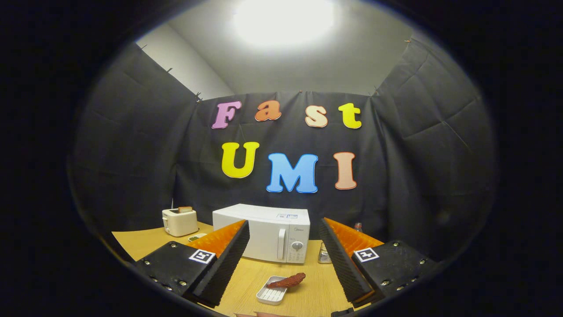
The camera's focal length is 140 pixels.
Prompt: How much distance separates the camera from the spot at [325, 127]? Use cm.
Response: 105.8cm

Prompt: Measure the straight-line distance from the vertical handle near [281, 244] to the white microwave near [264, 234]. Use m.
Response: 0.080m

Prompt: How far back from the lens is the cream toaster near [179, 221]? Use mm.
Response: 553mm

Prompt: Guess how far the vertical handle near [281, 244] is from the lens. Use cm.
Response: 45.4cm

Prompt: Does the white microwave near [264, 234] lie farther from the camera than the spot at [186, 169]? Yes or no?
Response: no

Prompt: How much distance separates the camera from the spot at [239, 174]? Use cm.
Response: 100.2cm

